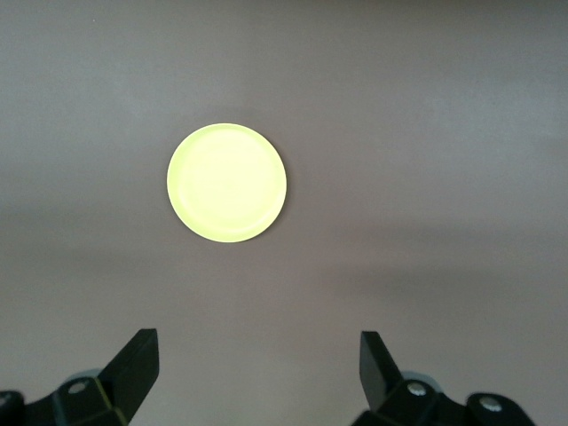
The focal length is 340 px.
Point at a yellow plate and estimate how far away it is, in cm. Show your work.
Location: (225, 170)
Edges: (167, 182), (286, 182)
Span in the image = 286 - 167 = 119 px
Actual span ~ 18.5 cm
Depth = focal length * actual span / span in the image = 340 * 18.5 / 119 = 52.9 cm
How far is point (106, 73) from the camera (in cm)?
52.0
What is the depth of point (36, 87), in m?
0.525
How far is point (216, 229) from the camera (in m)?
0.554
